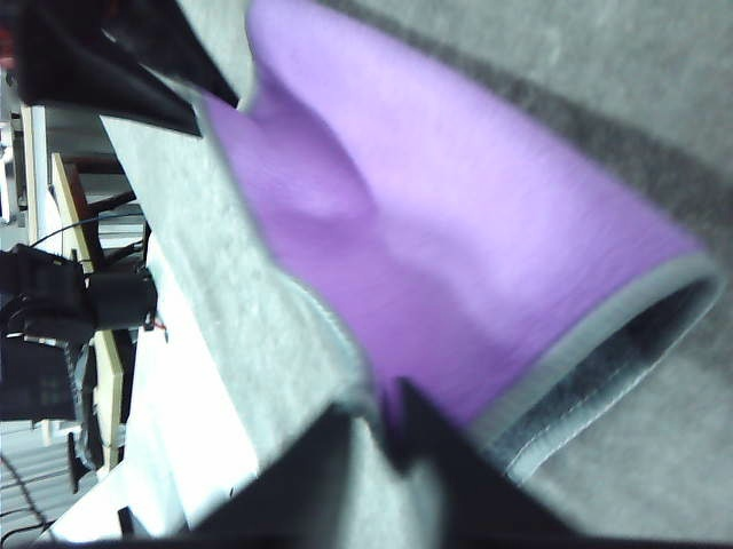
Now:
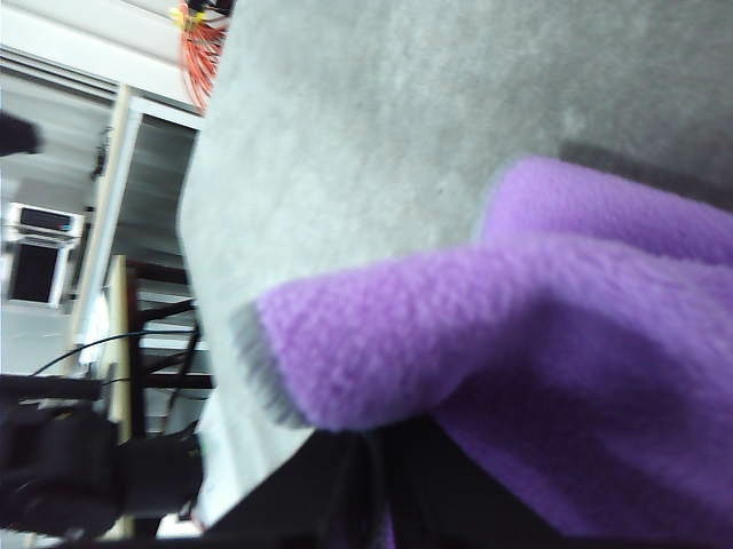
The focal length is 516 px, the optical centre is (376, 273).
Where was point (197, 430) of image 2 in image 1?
[147, 265]
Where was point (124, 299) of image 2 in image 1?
[69, 192]
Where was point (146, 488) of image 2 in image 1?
[113, 306]
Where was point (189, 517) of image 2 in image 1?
[154, 324]
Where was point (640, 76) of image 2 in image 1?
out of view
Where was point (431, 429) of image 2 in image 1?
on the gripper
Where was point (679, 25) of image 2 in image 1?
out of view
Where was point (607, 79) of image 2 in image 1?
out of view
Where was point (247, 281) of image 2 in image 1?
[156, 135]
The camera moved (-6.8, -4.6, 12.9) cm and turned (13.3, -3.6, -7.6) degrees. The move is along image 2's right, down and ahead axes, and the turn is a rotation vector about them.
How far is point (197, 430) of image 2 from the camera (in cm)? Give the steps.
Same point in image 1: (147, 265)
Lens distortion: small
With the camera's turn undone = (147, 265) rotated by (-13.3, 3.6, 7.6) degrees = (176, 357)
Disparity in y = 357 − 430 = -73 px
Pixels from centre = 357 − 273 = 84 px
Depth = (focal length × move down − pixels from centre × move ahead) ÷ disparity = (516 × (-4.6) − 84 × 12.9) ÷ (-73) = (-2373.6 − 1083.6) ÷ (-73) = -3457.2 ÷ (-73) = 47.4 cm
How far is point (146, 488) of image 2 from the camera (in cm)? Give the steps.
Same point in image 1: (113, 306)
Lens distortion: small
With the camera's turn undone = (113, 306) rotated by (-13.3, 3.6, 7.6) degrees = (134, 393)
Disparity in y = 393 − 488 = -95 px
Pixels from centre = 393 − 273 = 120 px
Depth = (focal length × move down − pixels from centre × move ahead) ÷ disparity = (516 × (-4.6) − 120 × 12.9) ÷ (-95) = (-2373.6 − 1548) ÷ (-95) = -3921.6 ÷ (-95) = 41.3 cm
